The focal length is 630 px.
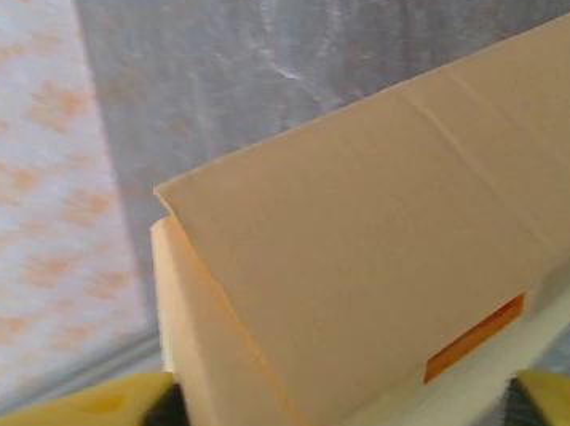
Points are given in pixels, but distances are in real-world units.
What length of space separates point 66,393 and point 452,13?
82.8 cm

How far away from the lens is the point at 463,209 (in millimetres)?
94

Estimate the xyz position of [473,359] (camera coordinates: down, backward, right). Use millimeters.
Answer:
(25, -105, 32)

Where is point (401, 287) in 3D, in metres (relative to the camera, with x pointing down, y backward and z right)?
(0.010, -0.087, 0.016)

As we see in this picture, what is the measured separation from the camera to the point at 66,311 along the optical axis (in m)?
0.806

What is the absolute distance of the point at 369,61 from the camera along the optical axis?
0.669ft

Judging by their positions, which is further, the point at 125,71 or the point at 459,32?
the point at 125,71

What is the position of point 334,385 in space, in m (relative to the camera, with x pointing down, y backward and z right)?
(0.022, -0.080, 0.006)

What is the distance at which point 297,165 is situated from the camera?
9.8 centimetres

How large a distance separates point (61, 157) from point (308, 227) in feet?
1.974

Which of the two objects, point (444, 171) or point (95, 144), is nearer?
point (444, 171)

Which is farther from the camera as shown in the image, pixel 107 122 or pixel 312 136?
pixel 107 122

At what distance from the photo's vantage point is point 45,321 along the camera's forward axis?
2.625ft

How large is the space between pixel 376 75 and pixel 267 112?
93 mm

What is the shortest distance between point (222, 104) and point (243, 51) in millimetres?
53

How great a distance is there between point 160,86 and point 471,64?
331mm

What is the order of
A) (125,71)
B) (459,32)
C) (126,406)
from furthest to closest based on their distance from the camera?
(125,71) → (459,32) → (126,406)

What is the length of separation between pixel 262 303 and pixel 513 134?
5.2 cm

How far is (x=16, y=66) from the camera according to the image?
0.556 m

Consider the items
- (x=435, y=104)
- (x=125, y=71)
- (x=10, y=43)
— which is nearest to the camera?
(x=435, y=104)

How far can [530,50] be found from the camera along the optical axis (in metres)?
0.115

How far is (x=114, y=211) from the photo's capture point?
2.404 feet

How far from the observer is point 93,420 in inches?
3.10
